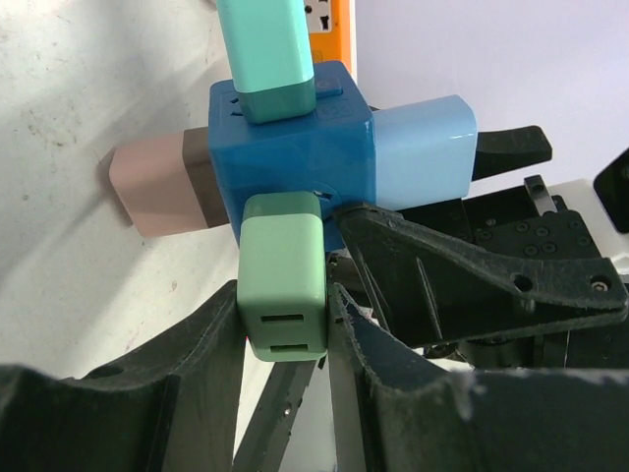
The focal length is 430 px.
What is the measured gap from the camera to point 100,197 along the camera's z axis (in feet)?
0.59

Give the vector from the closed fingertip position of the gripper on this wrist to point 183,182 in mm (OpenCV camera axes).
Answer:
(-44, -41, 26)

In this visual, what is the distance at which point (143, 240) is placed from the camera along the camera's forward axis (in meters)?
0.21

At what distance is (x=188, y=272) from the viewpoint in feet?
0.83

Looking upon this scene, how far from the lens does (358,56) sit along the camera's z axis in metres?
0.67

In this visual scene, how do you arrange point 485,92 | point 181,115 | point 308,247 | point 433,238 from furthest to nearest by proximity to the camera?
point 485,92, point 181,115, point 433,238, point 308,247

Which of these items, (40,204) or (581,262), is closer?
(40,204)

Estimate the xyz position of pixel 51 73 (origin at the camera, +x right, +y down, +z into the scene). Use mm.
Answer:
(-95, -59, 150)

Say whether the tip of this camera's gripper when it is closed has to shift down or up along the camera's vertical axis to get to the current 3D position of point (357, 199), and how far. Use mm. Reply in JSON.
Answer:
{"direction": "up", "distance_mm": 33}

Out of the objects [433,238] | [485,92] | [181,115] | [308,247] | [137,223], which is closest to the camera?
[308,247]

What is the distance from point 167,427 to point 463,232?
0.20 m

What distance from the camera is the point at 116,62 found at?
0.18m

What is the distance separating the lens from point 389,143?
166 mm

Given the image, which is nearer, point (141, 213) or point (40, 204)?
point (40, 204)

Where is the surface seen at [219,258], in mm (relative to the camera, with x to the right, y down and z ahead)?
(-65, 15, 288)

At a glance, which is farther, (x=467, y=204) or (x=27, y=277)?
(x=467, y=204)

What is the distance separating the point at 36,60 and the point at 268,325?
0.12 meters

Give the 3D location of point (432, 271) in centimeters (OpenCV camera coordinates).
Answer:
(4.9, 1.5, 18.0)

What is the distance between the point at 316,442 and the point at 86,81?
62.6cm

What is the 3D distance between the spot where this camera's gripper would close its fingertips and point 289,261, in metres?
0.02

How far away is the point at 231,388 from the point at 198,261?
0.488ft

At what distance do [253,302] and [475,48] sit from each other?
2.064ft

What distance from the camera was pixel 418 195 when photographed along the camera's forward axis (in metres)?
0.18

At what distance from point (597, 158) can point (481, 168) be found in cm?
56.8

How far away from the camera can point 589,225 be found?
0.22 m

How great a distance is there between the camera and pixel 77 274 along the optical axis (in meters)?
0.17

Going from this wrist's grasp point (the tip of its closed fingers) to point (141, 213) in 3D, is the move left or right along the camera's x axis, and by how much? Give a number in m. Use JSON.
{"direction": "left", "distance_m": 0.067}
